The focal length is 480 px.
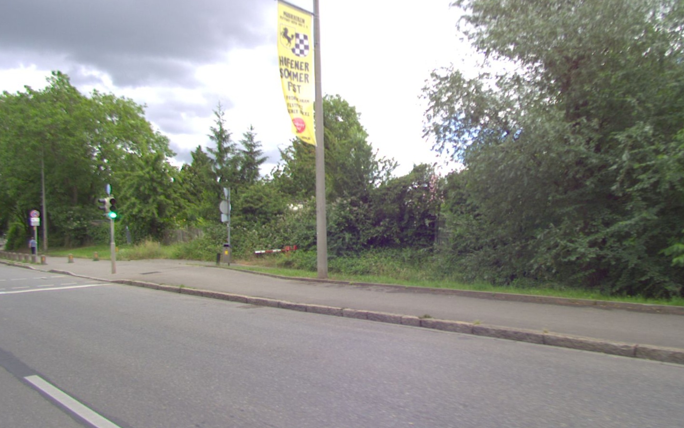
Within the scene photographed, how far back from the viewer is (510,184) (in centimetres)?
1137

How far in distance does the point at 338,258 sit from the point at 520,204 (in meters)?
13.4

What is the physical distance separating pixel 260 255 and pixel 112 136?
26.7 metres

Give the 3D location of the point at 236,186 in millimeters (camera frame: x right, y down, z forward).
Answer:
(-6857, -1734, 32004)

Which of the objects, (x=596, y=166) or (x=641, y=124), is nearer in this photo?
(x=641, y=124)

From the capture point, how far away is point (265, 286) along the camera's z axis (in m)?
14.0

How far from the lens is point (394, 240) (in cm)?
2476

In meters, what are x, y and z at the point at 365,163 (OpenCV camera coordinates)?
(1.25, -2.53, 24.80)

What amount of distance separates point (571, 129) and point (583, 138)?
37.8 inches

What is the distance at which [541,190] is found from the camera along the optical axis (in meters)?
11.4

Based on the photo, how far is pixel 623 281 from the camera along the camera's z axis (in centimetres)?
1010

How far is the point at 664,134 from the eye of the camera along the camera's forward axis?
930cm

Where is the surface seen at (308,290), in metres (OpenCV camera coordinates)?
(-0.85, 1.94, 12.39)

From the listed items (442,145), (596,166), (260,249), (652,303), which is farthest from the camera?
(260,249)

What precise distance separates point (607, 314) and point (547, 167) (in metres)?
4.37

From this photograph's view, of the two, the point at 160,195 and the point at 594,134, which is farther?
the point at 160,195

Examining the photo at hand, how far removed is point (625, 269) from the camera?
32.4ft

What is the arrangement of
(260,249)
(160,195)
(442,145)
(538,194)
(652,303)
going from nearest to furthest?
1. (652,303)
2. (538,194)
3. (442,145)
4. (260,249)
5. (160,195)

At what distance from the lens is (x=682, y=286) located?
27.3 ft

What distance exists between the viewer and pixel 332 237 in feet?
89.9

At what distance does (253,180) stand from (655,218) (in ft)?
84.0

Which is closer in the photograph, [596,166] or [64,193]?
[596,166]

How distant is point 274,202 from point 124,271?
942 centimetres
